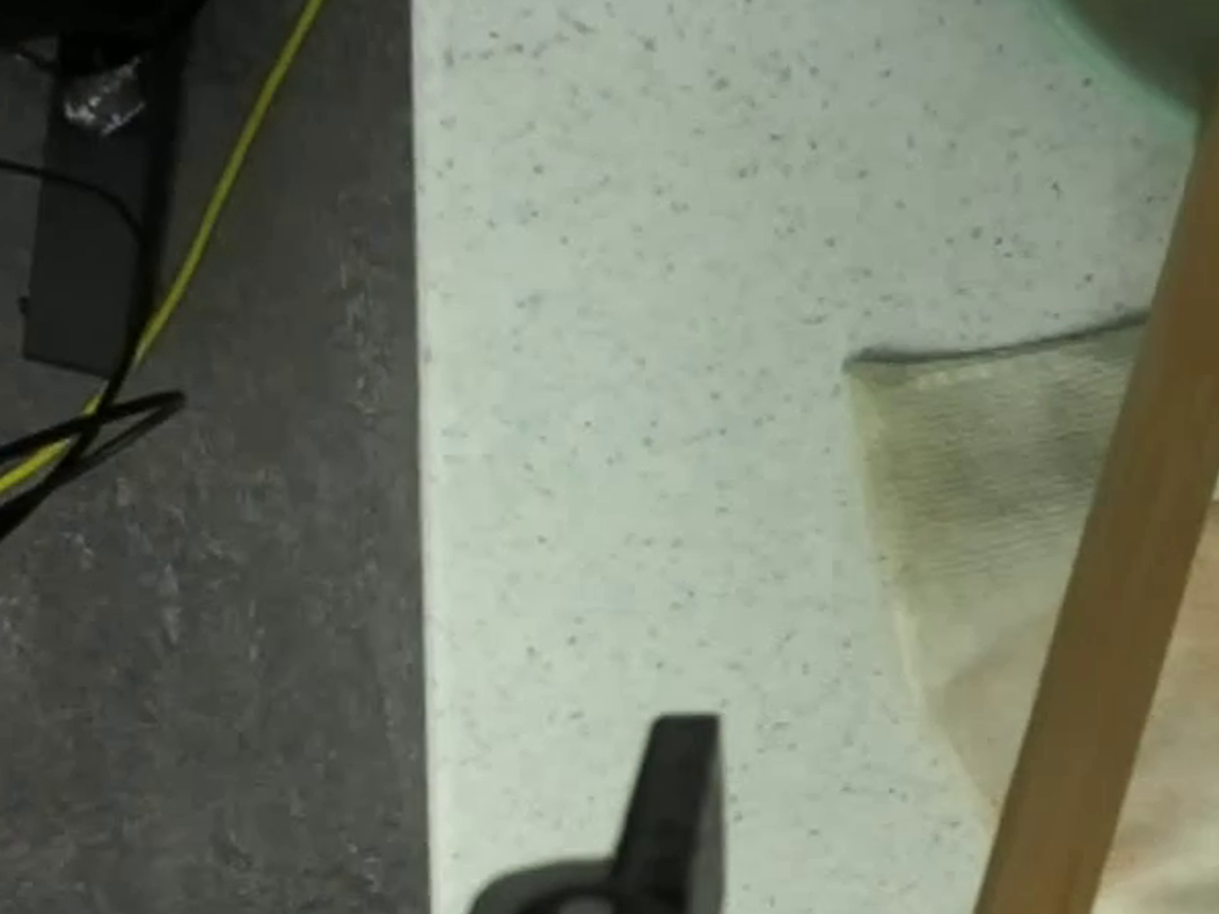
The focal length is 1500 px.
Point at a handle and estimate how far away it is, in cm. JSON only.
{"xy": [1154, 525], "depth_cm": 19.6}
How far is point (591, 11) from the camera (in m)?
0.286
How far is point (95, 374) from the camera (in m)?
1.132
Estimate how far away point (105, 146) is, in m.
1.047
